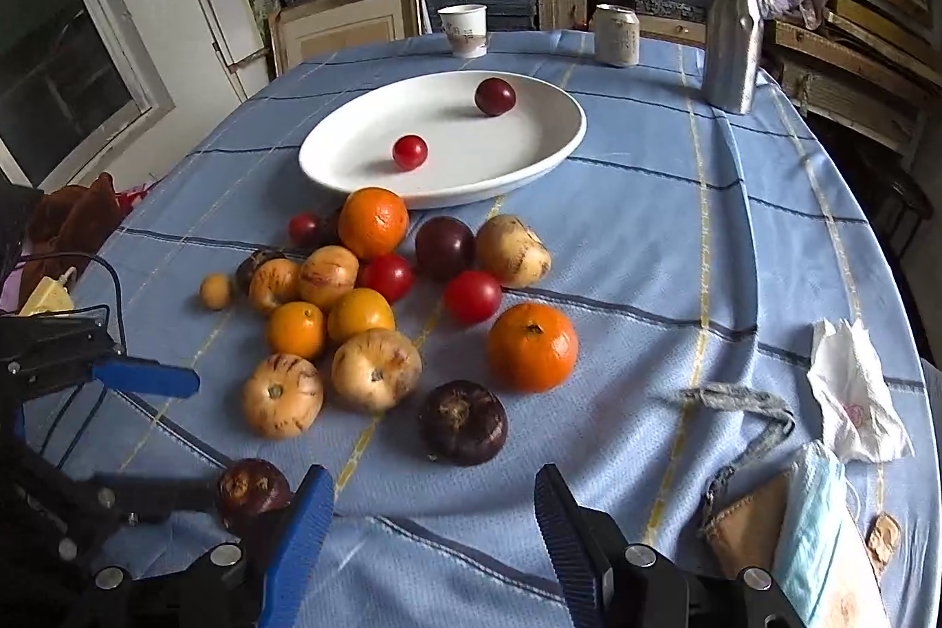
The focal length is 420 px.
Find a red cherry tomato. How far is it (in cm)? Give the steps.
Pixel: (473, 296)
Edge pixels: (452, 314), (494, 278)
Apparent size = √((494 − 452)² + (314 − 278)²) = 55 px
Physical size ≈ 3.1 cm
Depth = focal length × physical size ÷ apparent size = 420 × 3.1 ÷ 55 = 23.7 cm
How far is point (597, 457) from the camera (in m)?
0.183
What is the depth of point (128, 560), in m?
0.188
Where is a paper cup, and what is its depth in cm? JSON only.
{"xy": [465, 22], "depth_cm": 46.7}
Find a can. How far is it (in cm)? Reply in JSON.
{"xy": [614, 25], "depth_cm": 38.7}
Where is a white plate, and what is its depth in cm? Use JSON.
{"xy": [480, 155], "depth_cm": 33.1}
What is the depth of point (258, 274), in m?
0.257
